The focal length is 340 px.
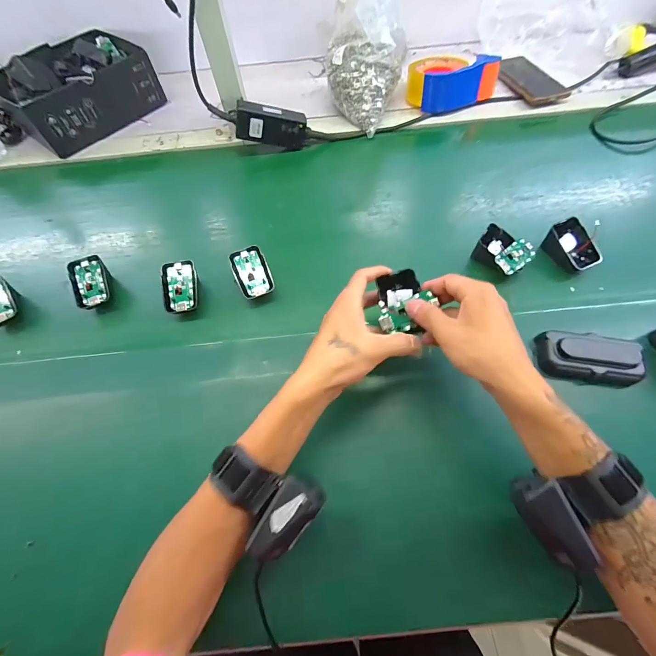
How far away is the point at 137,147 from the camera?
61.4 cm

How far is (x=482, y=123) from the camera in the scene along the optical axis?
2.030ft

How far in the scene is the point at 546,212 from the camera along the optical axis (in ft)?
1.678

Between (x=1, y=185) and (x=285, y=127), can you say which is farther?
(x=1, y=185)

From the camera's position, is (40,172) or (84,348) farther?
(40,172)

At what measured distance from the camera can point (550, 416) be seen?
0.258 meters

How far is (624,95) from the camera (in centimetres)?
63.7

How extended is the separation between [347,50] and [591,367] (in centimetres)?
60.6

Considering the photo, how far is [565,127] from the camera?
1.975 ft

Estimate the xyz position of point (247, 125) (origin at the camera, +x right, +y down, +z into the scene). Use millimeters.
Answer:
(-132, -333, 553)

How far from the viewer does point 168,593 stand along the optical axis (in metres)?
0.251

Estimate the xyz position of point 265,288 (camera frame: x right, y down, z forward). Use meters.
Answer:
(-0.082, -0.052, 0.445)

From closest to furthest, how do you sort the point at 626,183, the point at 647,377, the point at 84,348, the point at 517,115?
the point at 647,377 → the point at 84,348 → the point at 626,183 → the point at 517,115

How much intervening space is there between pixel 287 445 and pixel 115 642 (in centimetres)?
18.0

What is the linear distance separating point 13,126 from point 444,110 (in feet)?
2.765

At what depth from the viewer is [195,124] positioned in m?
0.666

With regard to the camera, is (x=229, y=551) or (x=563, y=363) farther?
(x=563, y=363)

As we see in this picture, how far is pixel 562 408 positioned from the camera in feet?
0.870

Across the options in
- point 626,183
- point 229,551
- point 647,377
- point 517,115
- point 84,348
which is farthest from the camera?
point 517,115

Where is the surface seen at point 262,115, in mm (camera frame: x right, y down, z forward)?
(-105, -343, 545)

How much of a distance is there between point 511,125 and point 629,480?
0.619 meters

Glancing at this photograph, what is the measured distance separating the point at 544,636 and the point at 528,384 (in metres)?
0.974

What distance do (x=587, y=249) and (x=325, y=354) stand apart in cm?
40.2
